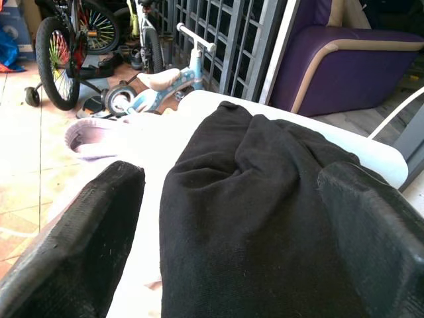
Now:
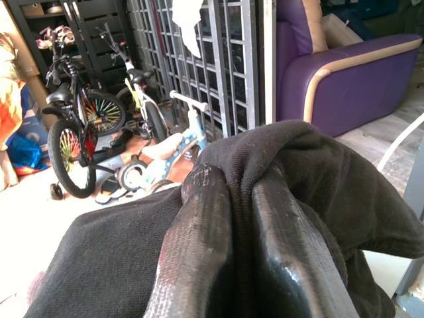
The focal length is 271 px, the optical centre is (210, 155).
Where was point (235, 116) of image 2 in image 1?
[238, 67]
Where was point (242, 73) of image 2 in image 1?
[257, 22]
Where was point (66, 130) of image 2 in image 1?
[57, 31]
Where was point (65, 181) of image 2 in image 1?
[49, 85]
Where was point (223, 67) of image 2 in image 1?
[241, 11]
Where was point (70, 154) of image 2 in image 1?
[57, 59]
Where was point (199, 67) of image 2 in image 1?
[214, 6]
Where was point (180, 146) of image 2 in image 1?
[176, 82]
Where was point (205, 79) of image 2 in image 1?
[217, 20]
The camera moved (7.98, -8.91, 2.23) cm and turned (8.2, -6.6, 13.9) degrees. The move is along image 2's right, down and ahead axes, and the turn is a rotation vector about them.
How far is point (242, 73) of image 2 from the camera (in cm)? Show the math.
Same point in image 1: (257, 22)
Lens distortion: small
Corrected for the turn = (257, 22) rotated by (-8.2, 6.6, -13.9) degrees = (258, 54)
Parallax in y = 54 - 73 = -19 px
Pixels from centre = 54 - 155 = -101 px
Depth = (focal length * move down - pixels from centre * move ahead) / parallax = (271 * (-8.91) - (-101) * 2.23) / (-19) = (-2414.61 - (-225.23)) / (-19) = -2189.38 / (-19) = 115.2 cm
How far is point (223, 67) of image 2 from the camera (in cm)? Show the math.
Same point in image 1: (241, 11)
Lens distortion: small
Corrected for the turn = (241, 11) rotated by (-8.2, 6.6, -13.9) degrees = (240, 49)
Parallax in y = 49 - 67 = -18 px
Pixels from centre = 49 - 155 = -106 px
Depth = (focal length * move down - pixels from centre * move ahead) / parallax = (271 * (-8.91) - (-106) * 2.23) / (-18) = (-2414.61 - (-236.38)) / (-18) = -2178.23 / (-18) = 121.0 cm
